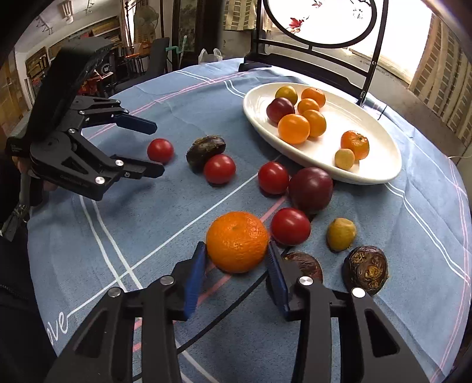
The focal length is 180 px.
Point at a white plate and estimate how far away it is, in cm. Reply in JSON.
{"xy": [380, 166], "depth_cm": 19.2}
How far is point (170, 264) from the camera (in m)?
0.127
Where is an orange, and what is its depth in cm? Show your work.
Pixel: (236, 237)
Edges: (206, 242), (268, 242)
Span in pixels = 268 - 206 = 62 px
Real span ≈ 4.1 cm
Distance from the camera = focal length · real span / span in pixels = 180 · 4.1 / 62 = 11.9 cm
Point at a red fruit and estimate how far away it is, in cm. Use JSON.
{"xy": [310, 188], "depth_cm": 14.0}
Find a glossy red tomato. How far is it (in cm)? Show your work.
Pixel: (291, 228)
Edges: (270, 226), (310, 226)
Span in pixels = 310 - 270 = 40 px
Real span ≈ 3.1 cm
Distance from the camera = focal length · real span / span in pixels = 180 · 3.1 / 40 = 13.9 cm
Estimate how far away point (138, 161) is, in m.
0.143
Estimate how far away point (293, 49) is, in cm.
34.7
